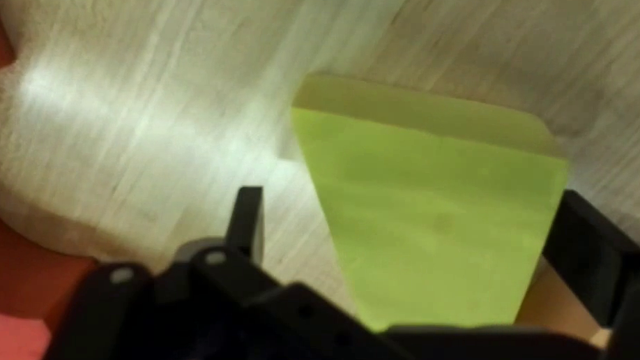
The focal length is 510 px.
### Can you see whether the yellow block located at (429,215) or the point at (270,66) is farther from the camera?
the point at (270,66)

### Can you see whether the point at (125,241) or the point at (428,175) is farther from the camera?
the point at (125,241)

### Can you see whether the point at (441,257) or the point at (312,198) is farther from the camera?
the point at (312,198)

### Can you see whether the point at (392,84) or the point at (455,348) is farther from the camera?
the point at (392,84)

